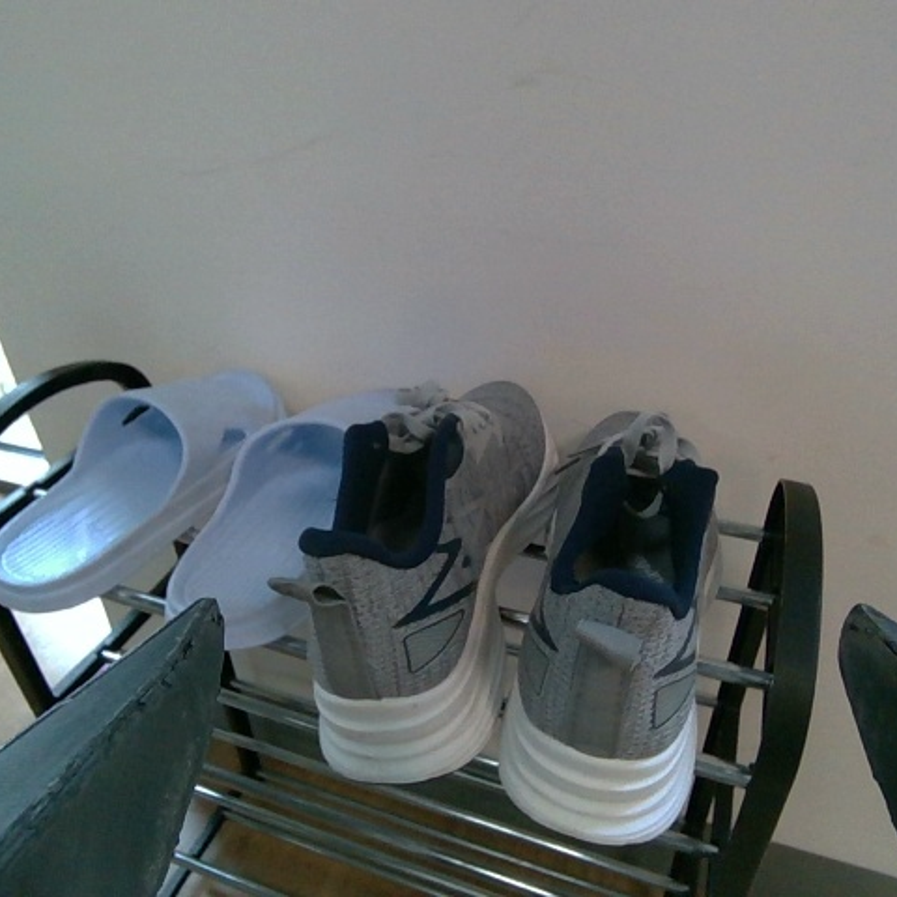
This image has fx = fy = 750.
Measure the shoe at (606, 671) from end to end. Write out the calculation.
Real size ≈ 18.7 cm
Endpoints: (587, 840), (637, 415)
Size in pixels = √((637 - 587)² + (840 - 415)²) = 428 px
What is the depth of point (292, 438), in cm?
45.0
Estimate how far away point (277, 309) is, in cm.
54.1
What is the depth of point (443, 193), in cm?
45.8
